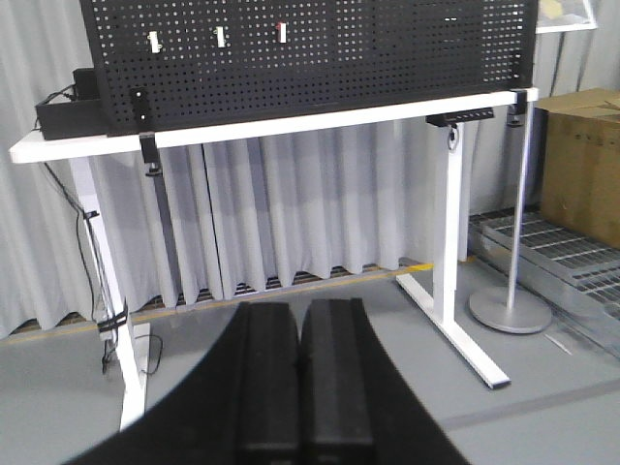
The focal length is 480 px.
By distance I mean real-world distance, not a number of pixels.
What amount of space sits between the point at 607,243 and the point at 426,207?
25.77 inches

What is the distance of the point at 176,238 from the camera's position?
5.820 ft

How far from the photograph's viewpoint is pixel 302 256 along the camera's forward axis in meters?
2.00

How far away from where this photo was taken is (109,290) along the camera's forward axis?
4.340 feet

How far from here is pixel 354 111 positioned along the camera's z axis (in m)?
1.08

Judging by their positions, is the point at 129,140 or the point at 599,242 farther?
the point at 599,242

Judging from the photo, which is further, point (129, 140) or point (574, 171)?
point (574, 171)

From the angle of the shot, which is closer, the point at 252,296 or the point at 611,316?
the point at 611,316

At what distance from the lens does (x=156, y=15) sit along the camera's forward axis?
934 millimetres

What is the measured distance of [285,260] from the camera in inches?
75.80

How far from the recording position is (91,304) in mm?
1822

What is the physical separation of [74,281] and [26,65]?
0.77m

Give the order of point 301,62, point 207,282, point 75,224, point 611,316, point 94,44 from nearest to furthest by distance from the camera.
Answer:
point 94,44 < point 301,62 < point 611,316 < point 75,224 < point 207,282

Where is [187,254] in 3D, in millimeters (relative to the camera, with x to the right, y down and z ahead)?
(-423, 161, 1819)

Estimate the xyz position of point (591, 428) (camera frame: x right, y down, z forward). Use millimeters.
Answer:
(763, 566, 1252)

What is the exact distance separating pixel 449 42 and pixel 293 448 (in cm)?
115.7

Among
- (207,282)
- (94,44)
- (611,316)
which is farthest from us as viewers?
(207,282)

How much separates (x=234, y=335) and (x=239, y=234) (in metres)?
1.78

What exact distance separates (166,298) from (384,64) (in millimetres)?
1246

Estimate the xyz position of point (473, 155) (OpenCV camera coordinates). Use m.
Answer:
(0.783, -0.254, 2.157)

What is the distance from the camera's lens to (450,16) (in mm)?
1077

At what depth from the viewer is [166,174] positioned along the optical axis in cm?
169.0

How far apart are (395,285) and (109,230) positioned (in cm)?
113.5
